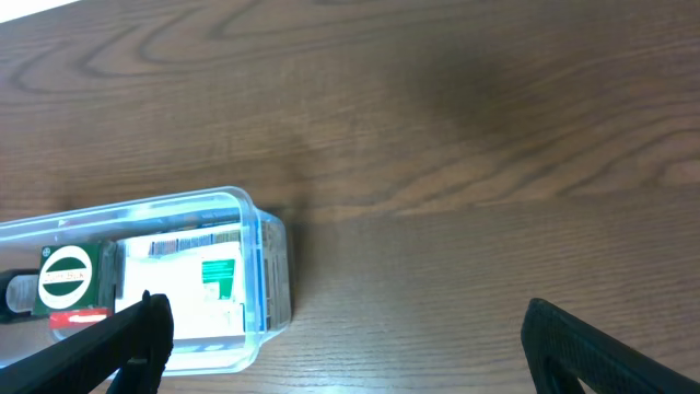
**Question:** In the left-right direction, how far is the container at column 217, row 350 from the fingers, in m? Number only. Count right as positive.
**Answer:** -0.107

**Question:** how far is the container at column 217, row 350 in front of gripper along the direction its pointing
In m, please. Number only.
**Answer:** 0.137

